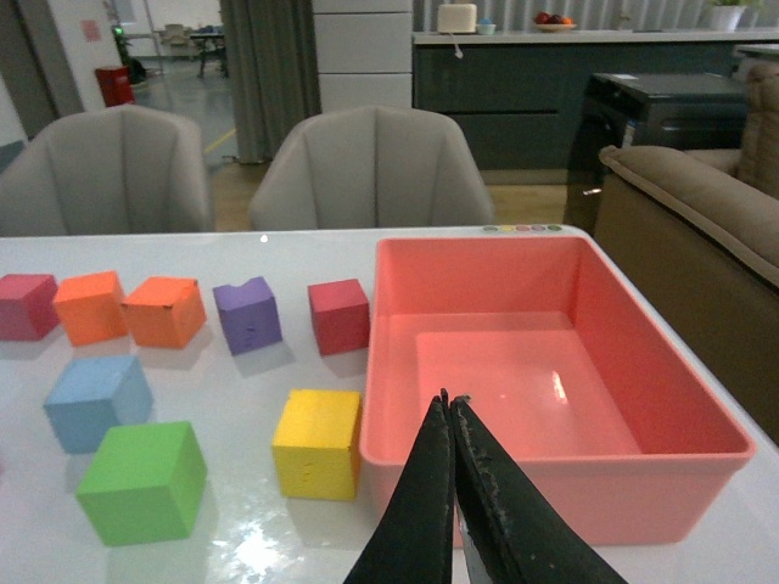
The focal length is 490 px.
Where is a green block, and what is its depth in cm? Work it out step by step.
Location: (139, 493)
Endpoints: (78, 489), (205, 479)
Size in the image = √((205 − 78)² + (489 − 479)²) = 127 px
Actual size ≈ 9.3 cm
Distance from the camera = focal length × actual size ÷ size in the image = 490 × 9.3 ÷ 127 = 35.9 cm
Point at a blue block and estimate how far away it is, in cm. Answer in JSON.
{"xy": [99, 394], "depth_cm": 40.8}
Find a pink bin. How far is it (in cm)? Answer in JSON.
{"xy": [526, 325], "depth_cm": 59.6}
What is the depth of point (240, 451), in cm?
43.7
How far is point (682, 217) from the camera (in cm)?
129.5
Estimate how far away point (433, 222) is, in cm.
104.1
